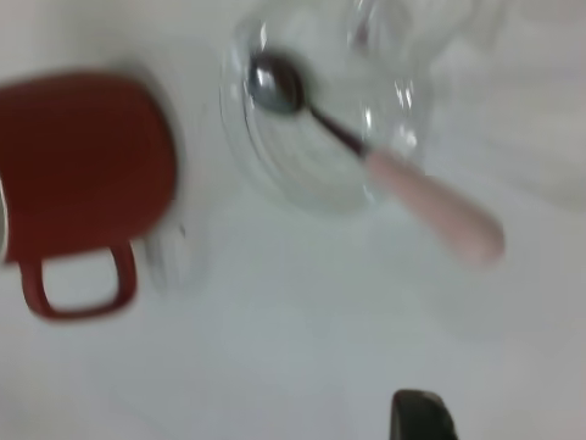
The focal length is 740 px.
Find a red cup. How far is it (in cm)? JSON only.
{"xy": [56, 166], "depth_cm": 31.4}
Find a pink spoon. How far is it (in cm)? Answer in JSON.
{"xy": [264, 81], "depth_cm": 30.1}
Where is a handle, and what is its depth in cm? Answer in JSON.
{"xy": [38, 301], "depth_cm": 35.0}
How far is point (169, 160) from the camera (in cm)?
35.6
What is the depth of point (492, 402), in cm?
27.2
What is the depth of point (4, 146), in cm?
30.1
